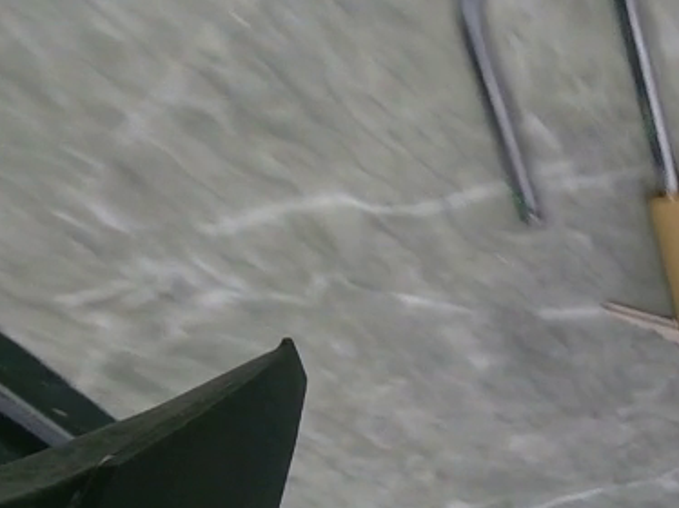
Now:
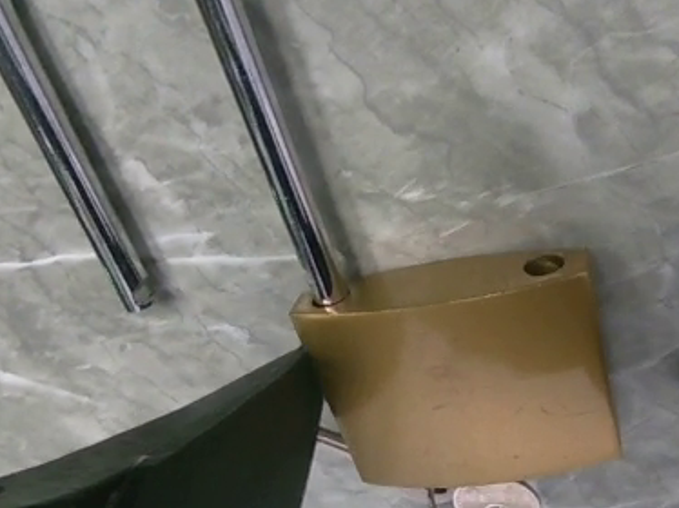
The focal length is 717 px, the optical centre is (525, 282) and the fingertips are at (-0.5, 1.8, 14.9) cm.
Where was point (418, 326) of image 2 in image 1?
out of view
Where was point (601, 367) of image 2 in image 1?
out of view
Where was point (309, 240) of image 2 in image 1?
[659, 151]
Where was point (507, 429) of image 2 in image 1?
out of view
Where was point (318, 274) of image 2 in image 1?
[664, 175]
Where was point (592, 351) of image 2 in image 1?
out of view
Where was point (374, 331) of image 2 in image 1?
out of view
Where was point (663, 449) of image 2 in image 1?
out of view
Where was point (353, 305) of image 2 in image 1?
out of view
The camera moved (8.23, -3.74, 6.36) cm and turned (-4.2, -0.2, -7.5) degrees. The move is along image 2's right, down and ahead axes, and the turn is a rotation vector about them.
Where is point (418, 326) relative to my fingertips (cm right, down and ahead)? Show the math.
Same point in image 1: out of view, so can't triangulate
Estimated depth ≈ 12.9 cm
Right of the camera = (x - centre x) · depth / focal length = (418 - 525) · 12.9 / 717 = -1.9 cm
Down from the camera = (y - centre y) · depth / focal length = (326 - 282) · 12.9 / 717 = 0.8 cm
From the fingertips = (right, down, depth) - fingertips = (-1.9, 0.8, 12.9) - (-0.5, 1.8, 14.9) = (-1.4, -1.0, -2.0) cm
Between the fingers? no
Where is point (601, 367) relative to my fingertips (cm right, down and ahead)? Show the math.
Same point in image 1: out of view, so can't triangulate
Estimated depth ≈ 13.5 cm
Right of the camera = (x - centre x) · depth / focal length = (601 - 525) · 13.5 / 717 = 1.4 cm
Down from the camera = (y - centre y) · depth / focal length = (367 - 282) · 13.5 / 717 = 1.6 cm
From the fingertips = (right, down, depth) - fingertips = (1.4, 1.6, 13.5) - (-0.5, 1.8, 14.9) = (1.9, -0.2, -1.4) cm
Between the fingers? maybe
